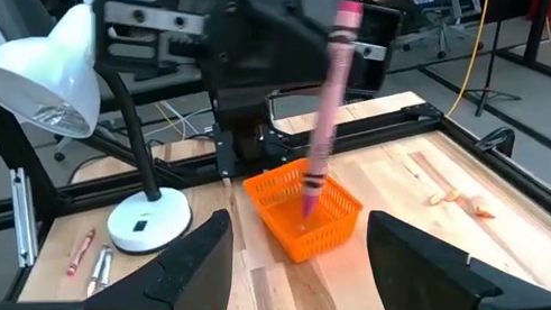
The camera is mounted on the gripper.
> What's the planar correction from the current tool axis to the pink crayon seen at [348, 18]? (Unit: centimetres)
2.2 to the right and 5.9 up
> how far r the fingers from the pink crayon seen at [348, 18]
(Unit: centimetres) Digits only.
9.7
